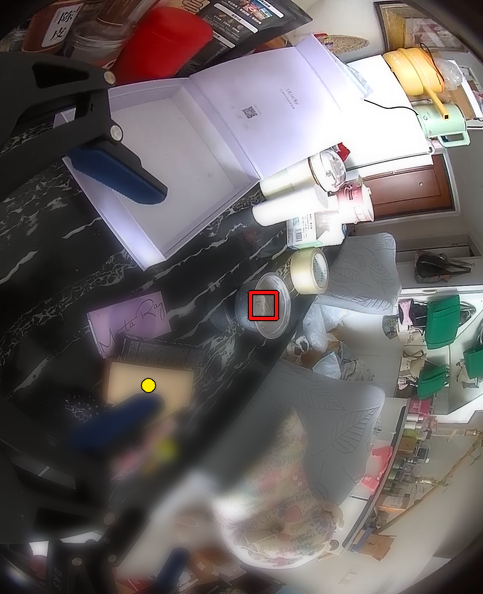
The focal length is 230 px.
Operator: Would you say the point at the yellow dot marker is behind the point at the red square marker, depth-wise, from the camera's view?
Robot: no
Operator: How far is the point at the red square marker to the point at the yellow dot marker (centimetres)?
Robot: 24.1 centimeters
